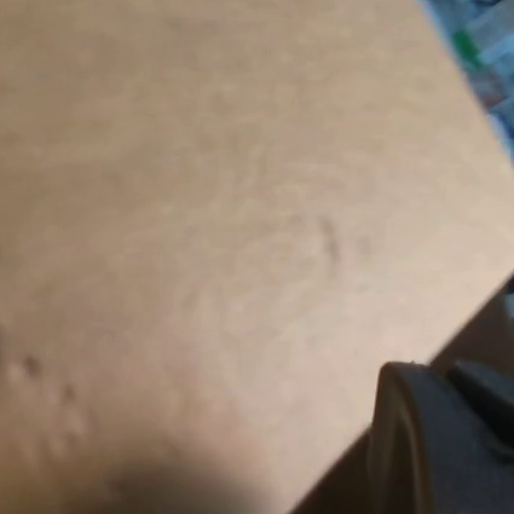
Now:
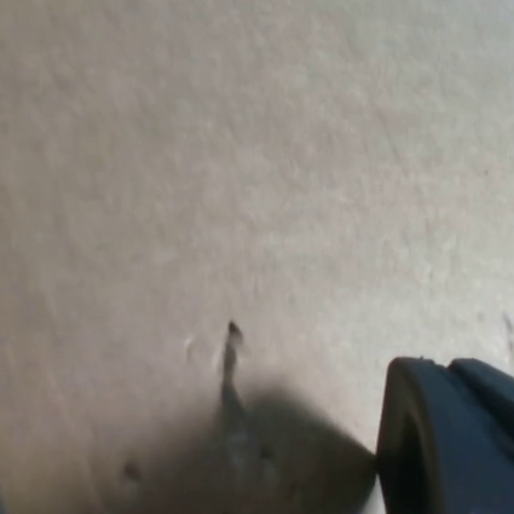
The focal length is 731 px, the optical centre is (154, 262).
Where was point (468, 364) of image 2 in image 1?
on the gripper
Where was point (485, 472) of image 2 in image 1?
on the gripper
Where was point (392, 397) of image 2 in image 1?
on the gripper
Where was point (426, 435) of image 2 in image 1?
on the gripper
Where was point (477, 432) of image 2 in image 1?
on the gripper
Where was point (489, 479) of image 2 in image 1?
on the gripper
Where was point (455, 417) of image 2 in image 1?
on the gripper
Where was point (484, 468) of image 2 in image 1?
on the gripper
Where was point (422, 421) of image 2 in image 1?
on the gripper
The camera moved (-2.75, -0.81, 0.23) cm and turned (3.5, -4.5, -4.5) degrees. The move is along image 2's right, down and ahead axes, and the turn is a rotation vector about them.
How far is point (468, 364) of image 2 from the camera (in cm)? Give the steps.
Match in image 1: it moves with the camera, so can't triangulate
Depth by eye ≈ 10.4 cm
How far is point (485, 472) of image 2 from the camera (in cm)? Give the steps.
Match in image 1: it moves with the camera, so can't triangulate
Depth by eye ≈ 8.1 cm
